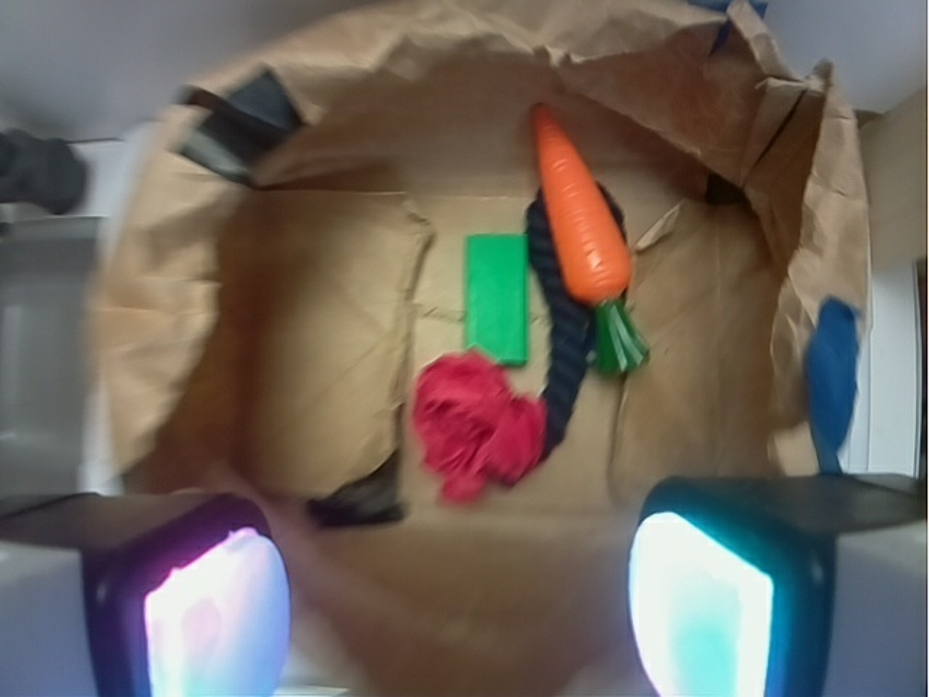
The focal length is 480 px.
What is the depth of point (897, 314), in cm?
23.3
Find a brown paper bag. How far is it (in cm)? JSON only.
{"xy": [272, 320], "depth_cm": 24.5}
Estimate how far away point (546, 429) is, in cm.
22.1
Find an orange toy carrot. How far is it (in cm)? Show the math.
Location: (595, 260)
Opposite edges: (553, 117), (626, 371)
Apparent span = sqrt((626 - 553)**2 + (371 - 117)**2) = 264 px
True span ~ 12.2 cm
Distance = focal length * true span / apparent span = 480 * 12.2 / 264 = 22.2 cm
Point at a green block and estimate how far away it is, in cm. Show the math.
Location: (495, 257)
Opposite edges: (497, 234), (497, 360)
Apparent span = 360 - 234 = 126 px
True span ~ 6.1 cm
Distance = focal length * true span / apparent span = 480 * 6.1 / 126 = 23.2 cm
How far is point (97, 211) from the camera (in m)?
0.272
